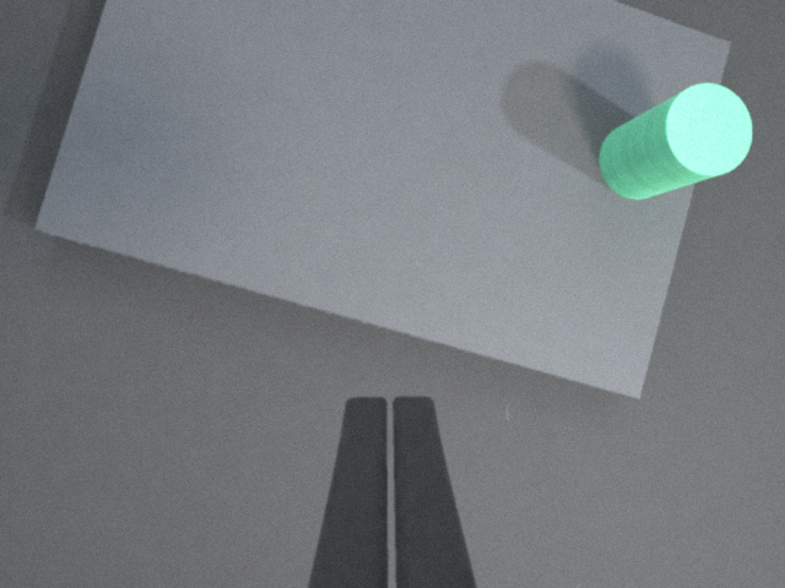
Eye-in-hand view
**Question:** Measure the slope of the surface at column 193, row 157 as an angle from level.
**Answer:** 0°

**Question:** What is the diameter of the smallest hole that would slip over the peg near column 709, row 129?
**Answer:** 1.1 in

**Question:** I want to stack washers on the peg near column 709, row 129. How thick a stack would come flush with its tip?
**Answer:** 1.8 in

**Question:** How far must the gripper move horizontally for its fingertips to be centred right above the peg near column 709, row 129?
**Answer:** 5.1 in

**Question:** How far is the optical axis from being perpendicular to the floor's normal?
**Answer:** 82°

